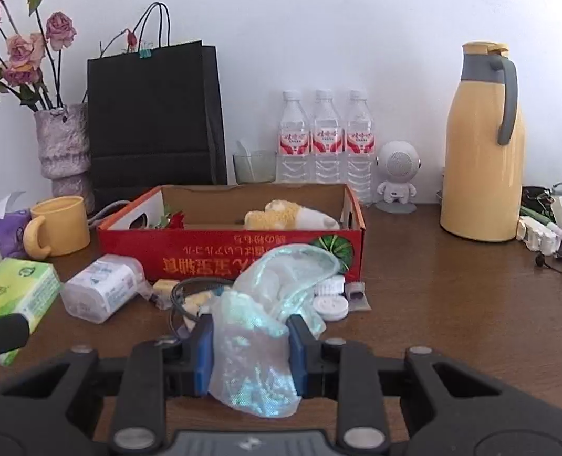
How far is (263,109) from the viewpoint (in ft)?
2.486

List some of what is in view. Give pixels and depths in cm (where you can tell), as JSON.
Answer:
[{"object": "crumpled clear plastic bag", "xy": [258, 347]}, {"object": "coiled cable", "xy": [192, 299]}, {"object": "cotton swab box", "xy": [103, 294], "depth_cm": 37.4}, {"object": "red cardboard box", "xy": [249, 260]}]

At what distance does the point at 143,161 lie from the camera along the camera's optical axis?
69.7cm

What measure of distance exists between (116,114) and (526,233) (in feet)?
2.493

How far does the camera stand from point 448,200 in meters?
0.611

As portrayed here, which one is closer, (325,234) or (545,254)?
(325,234)

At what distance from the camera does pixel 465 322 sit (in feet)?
1.211

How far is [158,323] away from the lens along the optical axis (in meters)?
0.385

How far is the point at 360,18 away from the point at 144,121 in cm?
46.3

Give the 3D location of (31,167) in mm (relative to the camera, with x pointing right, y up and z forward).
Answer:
(-627, 156, 836)

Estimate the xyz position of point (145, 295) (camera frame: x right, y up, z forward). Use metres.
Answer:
(-0.153, -0.077, 0.423)

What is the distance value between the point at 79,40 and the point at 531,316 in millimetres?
972

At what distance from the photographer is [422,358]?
8.6cm

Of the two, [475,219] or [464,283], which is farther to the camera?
[475,219]

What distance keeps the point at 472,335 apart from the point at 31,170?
3.254 ft

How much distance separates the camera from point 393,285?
45.3 cm

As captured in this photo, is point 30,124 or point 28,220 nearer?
point 28,220

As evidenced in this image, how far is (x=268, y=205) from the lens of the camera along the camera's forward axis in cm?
58.7
